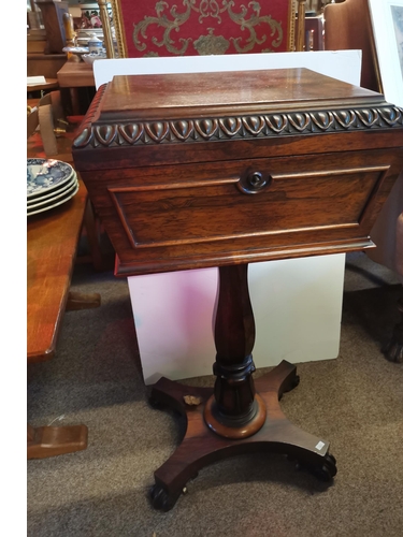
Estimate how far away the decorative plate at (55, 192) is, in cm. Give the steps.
Edge pixels: (27, 208), (78, 182)
True span ≈ 13.0 cm
Span in the image = √((78 - 27)² + (208 - 182)²) = 57 px
Focal length ≈ 450 px
Distance = focal length · true span / span in the image = 450 · 13.0 / 57 = 102.6 cm
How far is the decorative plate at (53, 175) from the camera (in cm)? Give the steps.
Edge pixels: (26, 174), (73, 174)
True span ≈ 11.2 cm
Span in the image = 73 - 26 = 47 px
Distance = focal length · true span / span in the image = 450 · 11.2 / 47 = 107.2 cm
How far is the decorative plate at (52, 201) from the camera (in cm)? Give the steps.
Edge pixels: (26, 214), (79, 188)
True span ≈ 13.2 cm
Span in the image = √((79 - 26)² + (214 - 188)²) = 59 px
Distance = focal length · true span / span in the image = 450 · 13.2 / 59 = 100.7 cm
